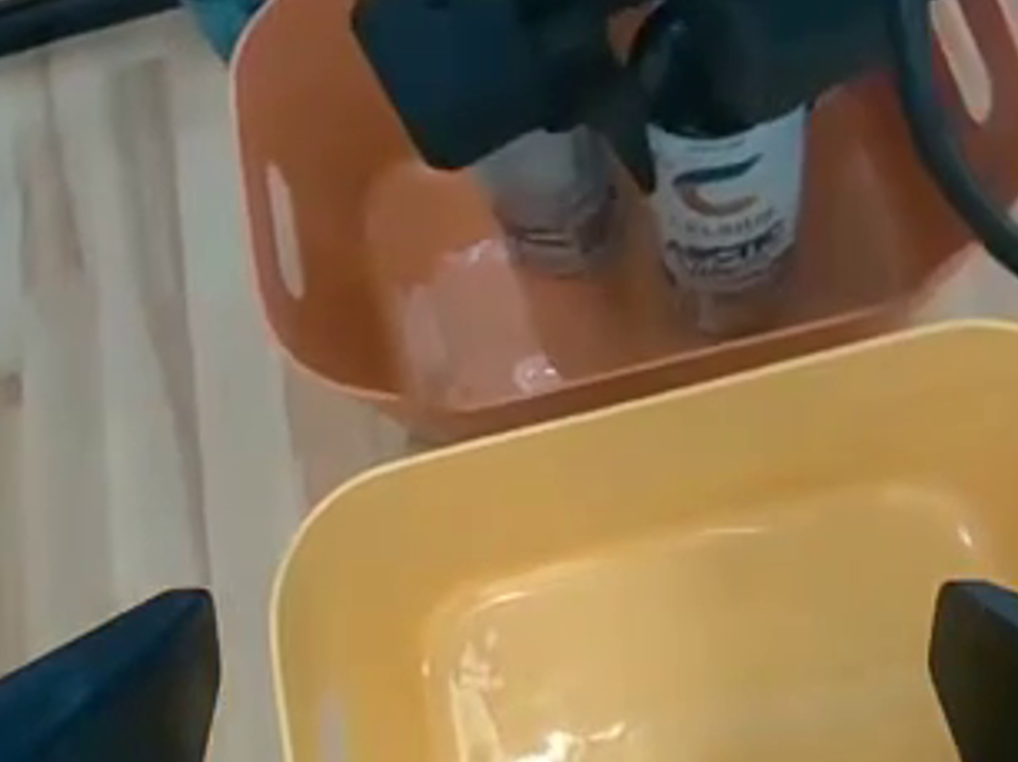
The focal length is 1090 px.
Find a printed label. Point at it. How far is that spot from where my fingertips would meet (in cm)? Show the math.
Where the fingertips would meet: at (602, 642), depth ≈ 10.9 cm
Printed label: at (730, 178), depth ≈ 35.2 cm
Ahead = object depth - fingertip depth = 35.2 - 10.9 = 24.3 cm
Right of the fingertips ≈ 6.5 cm
Down from the fingertips ≈ -10.9 cm
Total distance = √(ahead² + right² + down²) = √(24.3² + 6.5² + (-10.9)²) = 27.4 cm
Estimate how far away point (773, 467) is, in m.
0.40
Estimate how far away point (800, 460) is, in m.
0.40
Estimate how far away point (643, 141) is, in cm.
34.3
